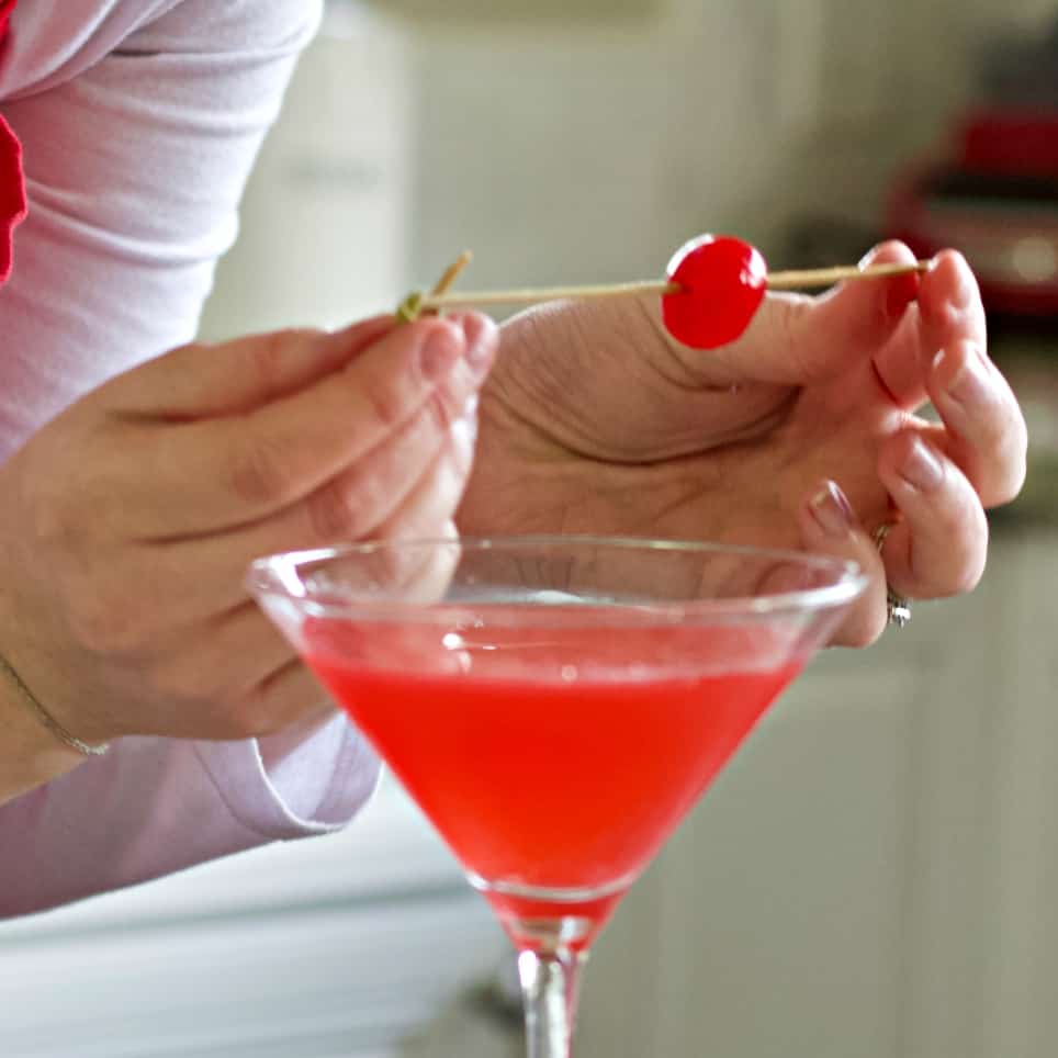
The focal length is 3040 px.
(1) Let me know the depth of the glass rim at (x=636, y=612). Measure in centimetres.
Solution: 49.2
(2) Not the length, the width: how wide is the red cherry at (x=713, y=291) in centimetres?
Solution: 1.8
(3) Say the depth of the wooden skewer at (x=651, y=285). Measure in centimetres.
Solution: 51.3
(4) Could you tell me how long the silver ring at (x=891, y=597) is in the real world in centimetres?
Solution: 2.2
